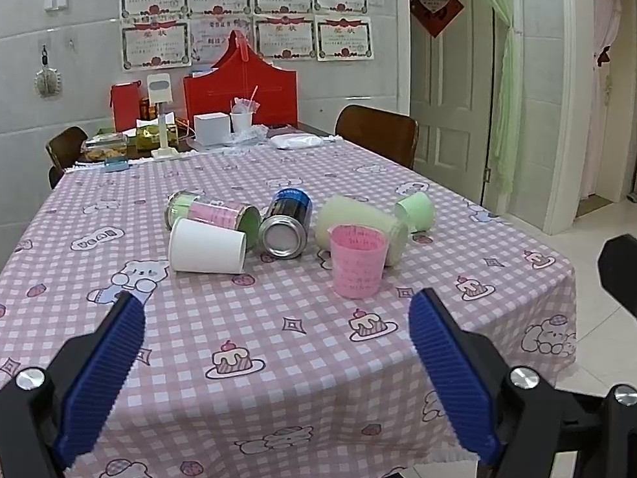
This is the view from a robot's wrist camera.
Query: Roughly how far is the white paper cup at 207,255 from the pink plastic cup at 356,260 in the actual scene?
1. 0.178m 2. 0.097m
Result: 1
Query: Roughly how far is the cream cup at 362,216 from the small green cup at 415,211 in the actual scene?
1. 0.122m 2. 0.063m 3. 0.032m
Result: 1
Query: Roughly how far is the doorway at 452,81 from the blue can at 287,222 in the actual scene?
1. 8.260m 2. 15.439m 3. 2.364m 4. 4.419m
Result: 3
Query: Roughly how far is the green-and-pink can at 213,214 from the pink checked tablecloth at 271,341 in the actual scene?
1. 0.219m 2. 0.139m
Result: 1
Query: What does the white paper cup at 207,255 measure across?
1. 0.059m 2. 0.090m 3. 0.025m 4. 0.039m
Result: 1
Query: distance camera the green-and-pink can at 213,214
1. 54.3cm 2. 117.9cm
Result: 1
